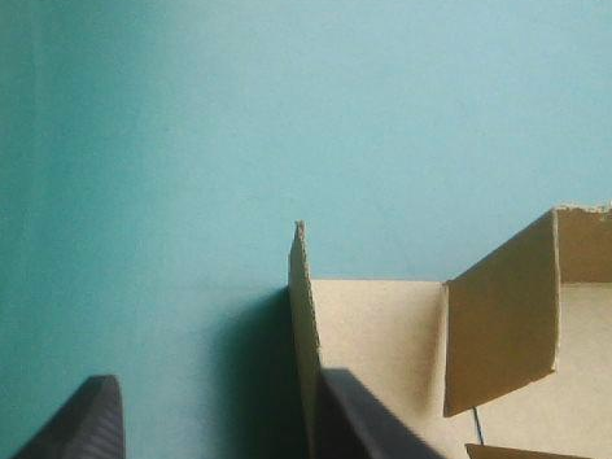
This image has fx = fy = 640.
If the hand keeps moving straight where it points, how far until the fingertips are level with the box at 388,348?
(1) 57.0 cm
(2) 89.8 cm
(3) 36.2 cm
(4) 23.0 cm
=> (4) 23.0 cm
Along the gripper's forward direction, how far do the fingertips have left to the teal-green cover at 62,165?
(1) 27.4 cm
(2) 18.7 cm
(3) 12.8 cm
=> (1) 27.4 cm
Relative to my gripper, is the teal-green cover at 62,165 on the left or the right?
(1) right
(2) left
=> (2) left
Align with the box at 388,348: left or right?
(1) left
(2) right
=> (2) right
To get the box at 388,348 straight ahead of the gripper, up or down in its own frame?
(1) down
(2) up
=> (1) down
